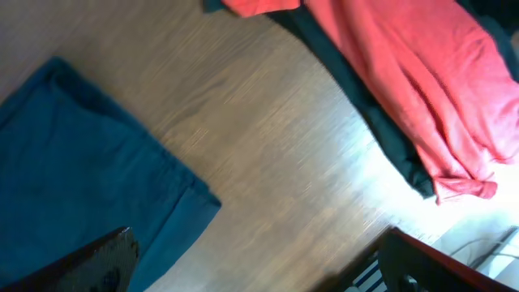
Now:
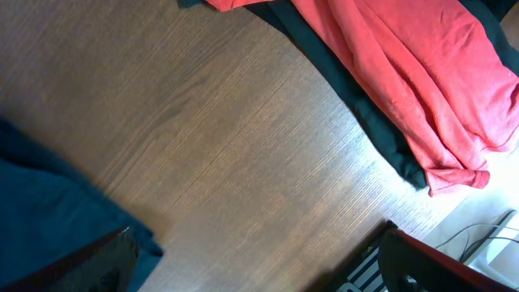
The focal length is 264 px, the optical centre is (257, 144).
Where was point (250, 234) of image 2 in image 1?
[259, 235]
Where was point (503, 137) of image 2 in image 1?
[510, 149]
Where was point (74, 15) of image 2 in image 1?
[102, 16]
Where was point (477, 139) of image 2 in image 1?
[485, 150]
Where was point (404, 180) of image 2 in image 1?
[412, 188]
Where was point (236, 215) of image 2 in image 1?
[246, 215]
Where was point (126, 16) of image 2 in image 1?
[152, 19]
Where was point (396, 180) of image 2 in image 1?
[404, 187]
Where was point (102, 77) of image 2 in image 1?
[125, 75]
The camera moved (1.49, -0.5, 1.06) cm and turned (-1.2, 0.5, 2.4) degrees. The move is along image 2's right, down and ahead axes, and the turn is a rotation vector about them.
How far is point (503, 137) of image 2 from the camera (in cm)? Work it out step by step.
Same point in image 1: (510, 149)
Lens distortion: small
With the camera's turn undone = (510, 149) rotated by (1.2, -0.5, -2.4) degrees = (506, 133)
Parallax in y = 133 - 137 = -4 px, too small to triangulate
Depth by eye ≈ 34.2 cm
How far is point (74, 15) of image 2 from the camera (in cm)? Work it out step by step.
Same point in image 1: (102, 16)
Lens distortion: small
With the camera's turn undone = (102, 16) rotated by (1.2, -0.5, -2.4) degrees = (92, 15)
Parallax in x = 92 - 74 = 18 px
Pixels from centre = 92 - 257 = -165 px
Depth = (focal length * move right - pixels from centre * move ahead) / parallax = (264 * 1.49 - (-165) * 1.06) / 18 = (393.36 - (-174.9)) / 18 = 568.26 / 18 = 31.6 cm
